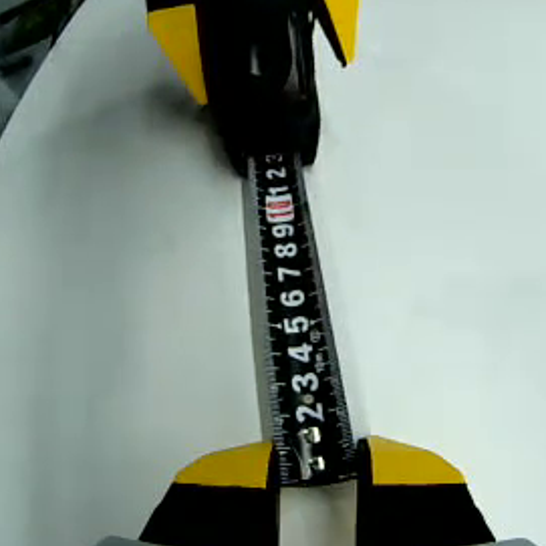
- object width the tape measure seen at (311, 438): 0.024 meters.
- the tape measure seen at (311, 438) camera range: 0.114 meters.
